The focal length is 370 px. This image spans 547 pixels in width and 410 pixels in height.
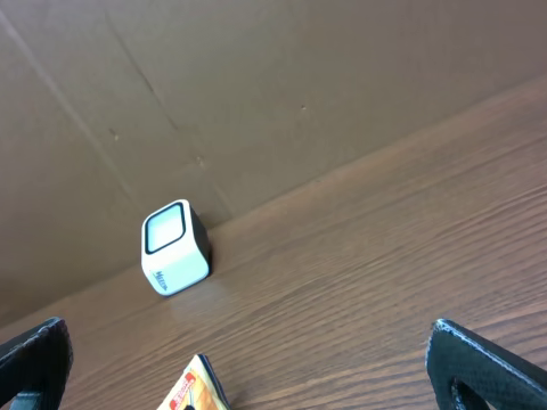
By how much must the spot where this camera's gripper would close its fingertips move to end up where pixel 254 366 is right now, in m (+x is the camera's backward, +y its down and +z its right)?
(-0.253, 0.118, -0.011)

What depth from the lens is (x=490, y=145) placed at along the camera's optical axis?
1.540 feet

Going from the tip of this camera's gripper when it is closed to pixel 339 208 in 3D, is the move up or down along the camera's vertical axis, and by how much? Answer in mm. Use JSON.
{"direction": "up", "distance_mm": 29}

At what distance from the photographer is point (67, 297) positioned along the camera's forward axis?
0.738 metres

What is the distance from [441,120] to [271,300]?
398 mm

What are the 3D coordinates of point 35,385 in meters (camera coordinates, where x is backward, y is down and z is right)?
(-0.078, 0.040, -0.053)

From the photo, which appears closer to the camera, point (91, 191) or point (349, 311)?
point (349, 311)

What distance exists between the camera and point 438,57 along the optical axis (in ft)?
1.831

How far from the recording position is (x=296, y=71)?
1.849 ft

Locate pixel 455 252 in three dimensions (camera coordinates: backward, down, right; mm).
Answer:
(-352, 44, 167)

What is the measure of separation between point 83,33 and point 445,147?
0.549m

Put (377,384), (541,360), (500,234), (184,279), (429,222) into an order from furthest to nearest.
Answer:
(184,279) > (429,222) > (500,234) > (377,384) > (541,360)

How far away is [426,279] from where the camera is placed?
34.0cm

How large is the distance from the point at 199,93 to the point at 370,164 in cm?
28.9

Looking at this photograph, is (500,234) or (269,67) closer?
(500,234)

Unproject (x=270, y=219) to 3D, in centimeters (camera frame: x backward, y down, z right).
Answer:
(-59.1, 2.3, -0.6)

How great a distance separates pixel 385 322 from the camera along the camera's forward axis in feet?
1.053

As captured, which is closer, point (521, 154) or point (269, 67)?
point (521, 154)

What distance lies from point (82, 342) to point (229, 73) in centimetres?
47.2

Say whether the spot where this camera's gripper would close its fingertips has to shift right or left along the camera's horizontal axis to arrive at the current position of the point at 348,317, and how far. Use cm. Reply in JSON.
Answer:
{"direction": "right", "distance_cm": 7.5}

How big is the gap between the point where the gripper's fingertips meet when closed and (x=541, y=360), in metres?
0.239

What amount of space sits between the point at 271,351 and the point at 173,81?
16.74 inches

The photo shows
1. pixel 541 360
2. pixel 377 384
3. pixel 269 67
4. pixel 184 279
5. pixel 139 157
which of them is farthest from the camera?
pixel 139 157

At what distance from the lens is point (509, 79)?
572mm

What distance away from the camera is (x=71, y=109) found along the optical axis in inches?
22.97

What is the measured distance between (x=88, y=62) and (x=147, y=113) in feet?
0.381

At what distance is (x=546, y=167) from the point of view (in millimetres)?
389
